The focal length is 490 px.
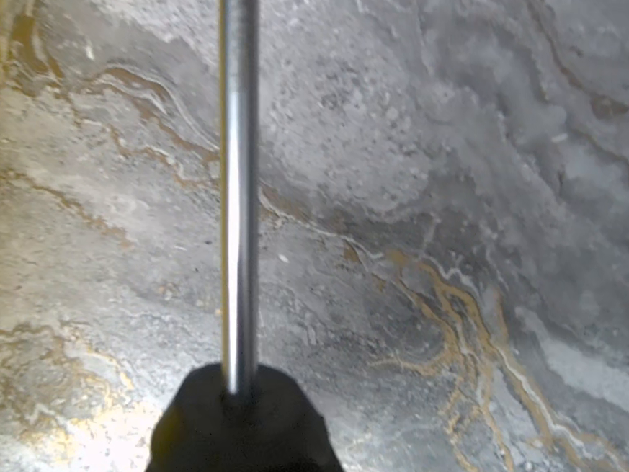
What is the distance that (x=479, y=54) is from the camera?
16.3cm

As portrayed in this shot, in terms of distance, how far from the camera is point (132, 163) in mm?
169

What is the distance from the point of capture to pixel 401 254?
168mm

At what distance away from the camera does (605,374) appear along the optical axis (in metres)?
0.168

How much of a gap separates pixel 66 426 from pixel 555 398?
0.551 feet

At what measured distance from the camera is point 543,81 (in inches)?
6.42

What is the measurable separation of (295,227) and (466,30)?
0.272 ft

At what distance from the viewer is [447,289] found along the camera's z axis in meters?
0.168

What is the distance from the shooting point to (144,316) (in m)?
0.172

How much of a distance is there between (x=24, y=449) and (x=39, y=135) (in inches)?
4.39

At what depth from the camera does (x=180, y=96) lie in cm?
16.7

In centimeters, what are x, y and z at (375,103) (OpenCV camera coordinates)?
(1.9, -4.3, 16.5)

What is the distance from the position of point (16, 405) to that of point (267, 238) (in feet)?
0.373

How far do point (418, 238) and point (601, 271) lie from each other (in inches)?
2.16

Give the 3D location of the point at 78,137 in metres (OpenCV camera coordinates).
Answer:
(-0.089, -0.035, 0.169)

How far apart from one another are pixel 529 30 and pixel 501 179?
46mm

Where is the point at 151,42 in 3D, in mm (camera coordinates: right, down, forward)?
(-60, -67, 166)

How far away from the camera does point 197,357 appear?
172mm
